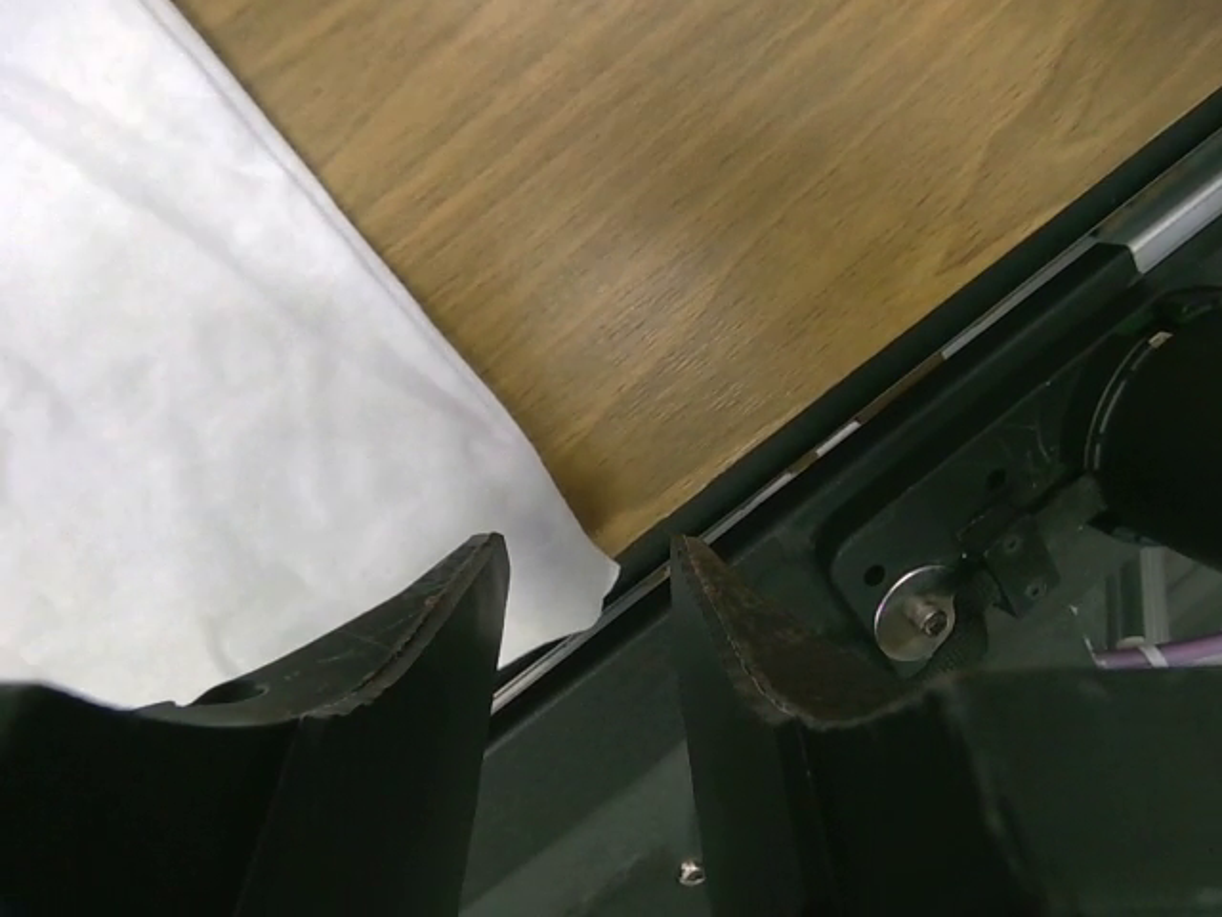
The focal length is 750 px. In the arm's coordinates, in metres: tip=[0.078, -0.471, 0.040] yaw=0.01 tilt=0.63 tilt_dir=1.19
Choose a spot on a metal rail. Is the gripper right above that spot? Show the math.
Metal rail: pixel (1175, 220)
Spot straight below the gripper: (562, 507)
Error right in the picture ≈ 0.162 m
Error up in the picture ≈ 0.062 m
Picture right, in the arm's axes = (cos(yaw), sin(yaw)) = (cos(0.01), sin(0.01)) = (1.000, 0.010)
Picture up, in the arm's axes = (-sin(yaw), cos(yaw)) = (-0.010, 1.000)
Move = error right × picture right + error up × picture up = 0.162 × (1.000, 0.010) + 0.062 × (-0.010, 1.000) = (0.161, 0.064) m
Target = tip + move = (0.078, -0.471) + (0.161, 0.064) = (0.239, -0.407) m
Length of the move = √(0.161² + 0.064²) = 0.173 m
Lined up (within 0.02 m)? 0.173 ≥ 0.02, so no
